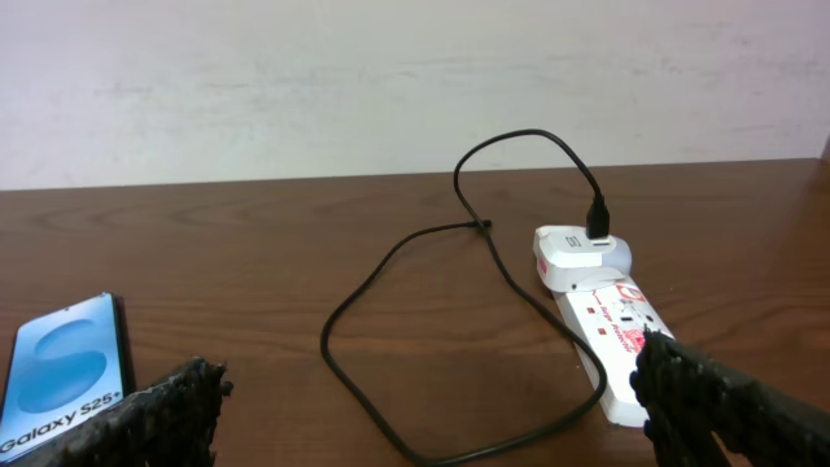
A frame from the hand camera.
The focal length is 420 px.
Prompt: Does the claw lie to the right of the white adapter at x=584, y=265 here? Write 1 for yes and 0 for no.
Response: 0

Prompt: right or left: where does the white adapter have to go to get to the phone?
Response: left

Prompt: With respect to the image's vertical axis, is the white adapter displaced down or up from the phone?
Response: up

